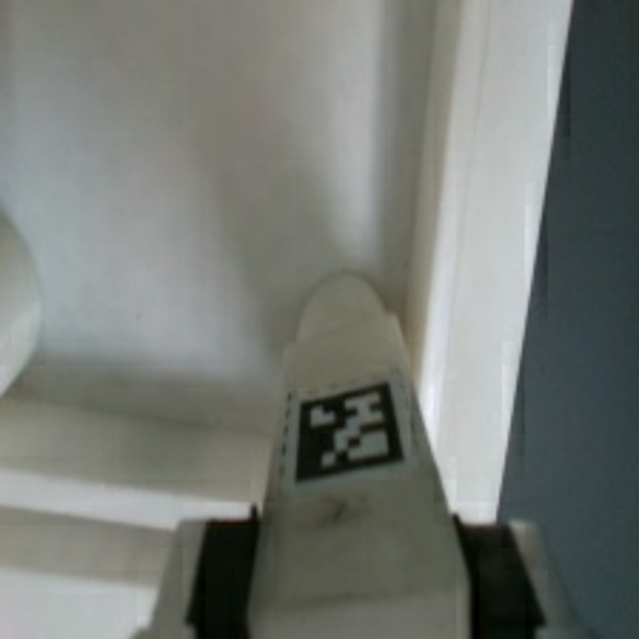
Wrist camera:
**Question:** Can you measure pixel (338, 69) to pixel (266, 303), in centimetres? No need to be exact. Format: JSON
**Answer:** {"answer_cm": 5}

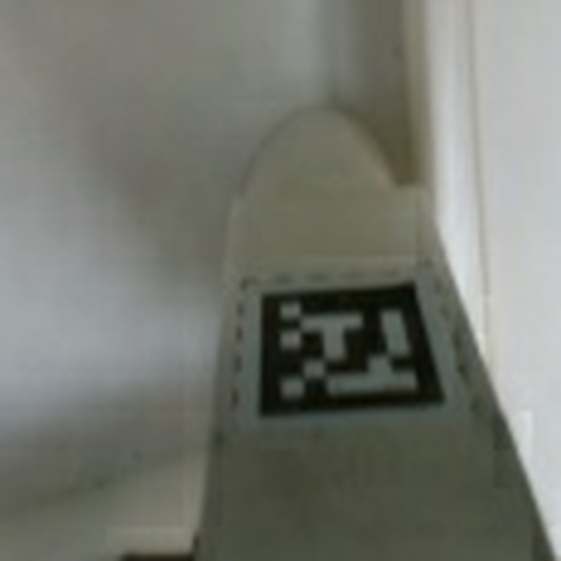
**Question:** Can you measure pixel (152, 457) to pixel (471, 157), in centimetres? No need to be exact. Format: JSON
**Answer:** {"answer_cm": 7}

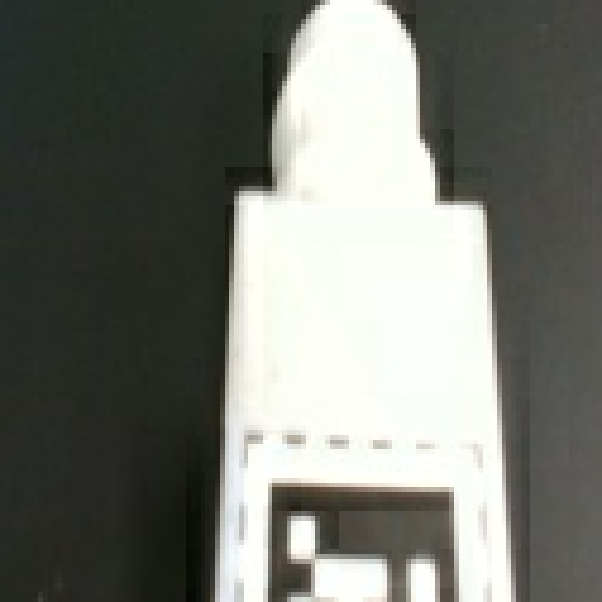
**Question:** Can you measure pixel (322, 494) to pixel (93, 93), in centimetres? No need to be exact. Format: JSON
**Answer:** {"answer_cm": 8}

